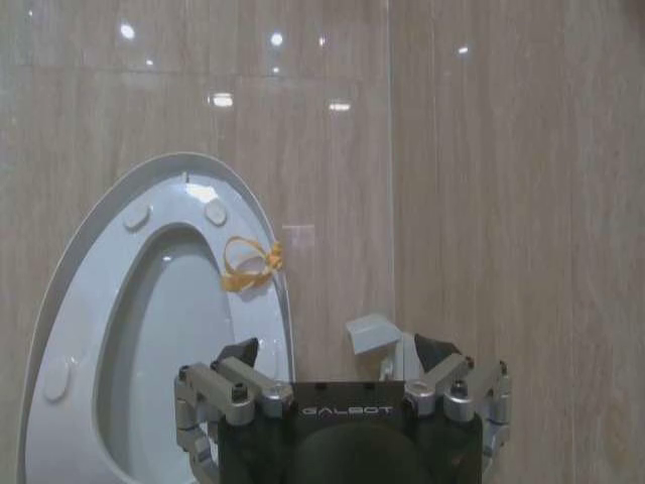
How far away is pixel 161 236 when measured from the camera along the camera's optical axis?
55.6 centimetres

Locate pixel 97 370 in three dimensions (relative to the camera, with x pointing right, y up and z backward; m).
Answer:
(-0.332, -0.135, -0.469)

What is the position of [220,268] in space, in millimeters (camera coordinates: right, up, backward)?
(-175, -28, -539)

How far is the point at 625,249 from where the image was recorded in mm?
320

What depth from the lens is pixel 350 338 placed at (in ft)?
2.777

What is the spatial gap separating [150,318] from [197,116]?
17.29 inches

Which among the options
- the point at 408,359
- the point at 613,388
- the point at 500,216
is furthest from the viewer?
the point at 408,359

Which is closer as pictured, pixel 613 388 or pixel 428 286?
pixel 613 388

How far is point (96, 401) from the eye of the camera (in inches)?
18.22

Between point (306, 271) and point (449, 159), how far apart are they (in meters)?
0.398

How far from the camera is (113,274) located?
51.2 centimetres

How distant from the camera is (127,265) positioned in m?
0.518

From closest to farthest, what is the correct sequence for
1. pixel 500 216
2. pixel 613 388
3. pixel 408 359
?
pixel 613 388
pixel 500 216
pixel 408 359

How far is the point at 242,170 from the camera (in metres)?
0.839

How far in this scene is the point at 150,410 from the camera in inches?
20.26

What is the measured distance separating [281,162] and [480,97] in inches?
19.11

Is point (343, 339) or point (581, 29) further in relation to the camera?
point (343, 339)

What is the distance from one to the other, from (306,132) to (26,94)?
2.170ft

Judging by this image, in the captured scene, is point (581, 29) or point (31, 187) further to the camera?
point (31, 187)

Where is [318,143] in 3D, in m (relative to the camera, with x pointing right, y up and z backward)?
(-0.019, 0.205, -0.875)

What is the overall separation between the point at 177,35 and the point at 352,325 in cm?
70.3

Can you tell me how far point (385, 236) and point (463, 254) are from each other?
294 millimetres

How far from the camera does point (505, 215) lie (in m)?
0.492
